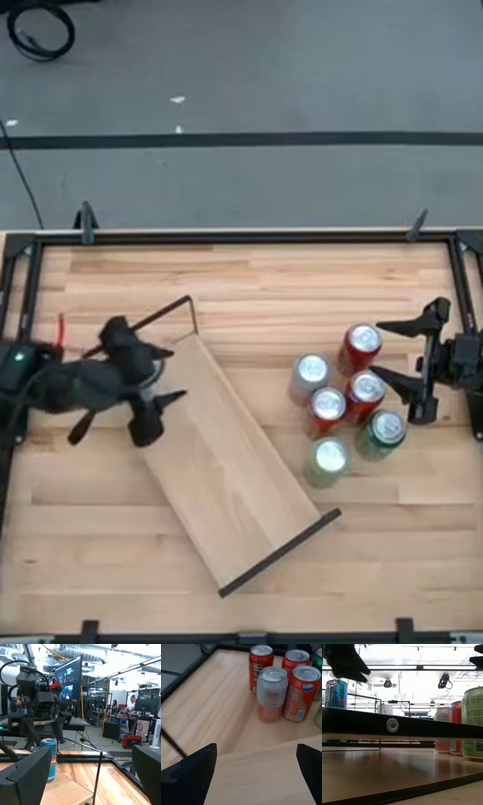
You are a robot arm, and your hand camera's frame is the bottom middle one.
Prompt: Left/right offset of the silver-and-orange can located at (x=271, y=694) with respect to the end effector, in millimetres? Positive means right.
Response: 43

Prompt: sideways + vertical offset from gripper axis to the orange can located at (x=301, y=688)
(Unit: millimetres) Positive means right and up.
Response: 100, 28

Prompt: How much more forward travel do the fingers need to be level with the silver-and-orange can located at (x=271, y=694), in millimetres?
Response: 207

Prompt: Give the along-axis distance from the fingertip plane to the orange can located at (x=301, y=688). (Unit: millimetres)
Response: 198

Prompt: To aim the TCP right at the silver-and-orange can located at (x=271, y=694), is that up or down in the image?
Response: up

